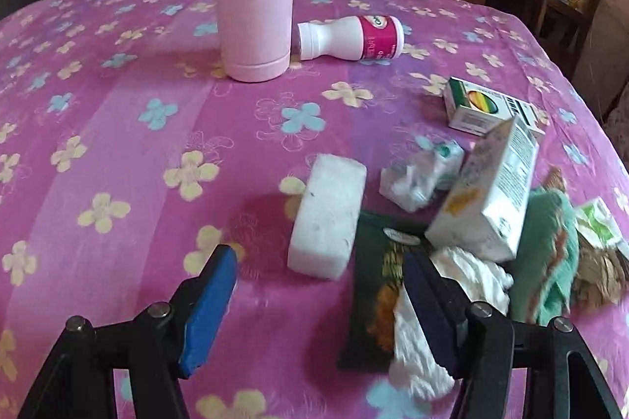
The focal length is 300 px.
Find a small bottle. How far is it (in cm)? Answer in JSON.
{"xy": [352, 37], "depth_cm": 27.8}
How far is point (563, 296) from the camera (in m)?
0.128
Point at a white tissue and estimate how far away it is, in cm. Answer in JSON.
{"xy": [415, 371], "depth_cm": 10.4}
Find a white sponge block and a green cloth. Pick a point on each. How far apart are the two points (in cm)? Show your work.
White sponge block: at (324, 228), depth ≈ 14.2 cm
Green cloth: at (543, 273), depth ≈ 12.8 cm
Offset across the image ≈ 12.8 cm
Depth offset = 14.2 − 12.8 = 1.4 cm
Straight-line distance = √(offset across the image² + depth offset²) = √(12.8² + 1.4²) = 12.9 cm
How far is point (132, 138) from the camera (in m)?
0.215
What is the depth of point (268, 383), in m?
0.125
